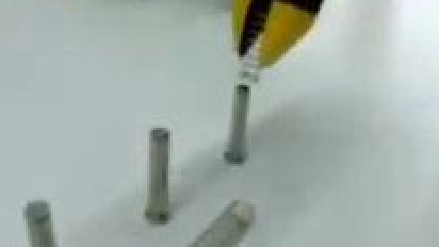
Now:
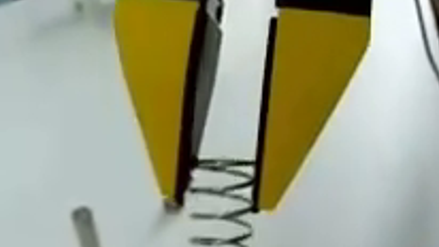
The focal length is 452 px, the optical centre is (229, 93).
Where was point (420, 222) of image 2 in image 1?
out of view
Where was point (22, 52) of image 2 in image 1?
[110, 11]
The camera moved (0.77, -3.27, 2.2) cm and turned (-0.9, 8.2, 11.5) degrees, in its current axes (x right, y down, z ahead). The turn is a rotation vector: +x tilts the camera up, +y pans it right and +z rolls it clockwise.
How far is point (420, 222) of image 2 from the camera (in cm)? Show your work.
Same point in image 1: out of view, so can't triangulate
Depth by eye ≈ 28.1 cm
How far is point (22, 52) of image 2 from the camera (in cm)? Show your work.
Same point in image 1: (110, 11)
Lens distortion: too large to triangulate
Depth by eye ≈ 74.2 cm
